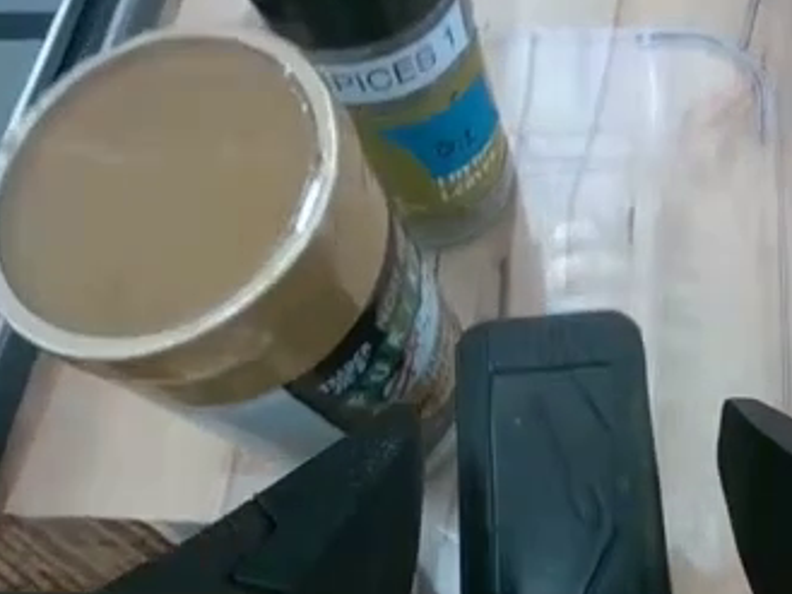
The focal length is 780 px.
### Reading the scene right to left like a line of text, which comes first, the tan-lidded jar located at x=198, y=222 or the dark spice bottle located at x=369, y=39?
the dark spice bottle

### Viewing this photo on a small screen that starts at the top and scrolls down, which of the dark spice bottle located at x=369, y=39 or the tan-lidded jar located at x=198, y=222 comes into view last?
the tan-lidded jar

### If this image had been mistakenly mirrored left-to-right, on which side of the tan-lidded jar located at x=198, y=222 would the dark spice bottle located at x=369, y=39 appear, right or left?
left

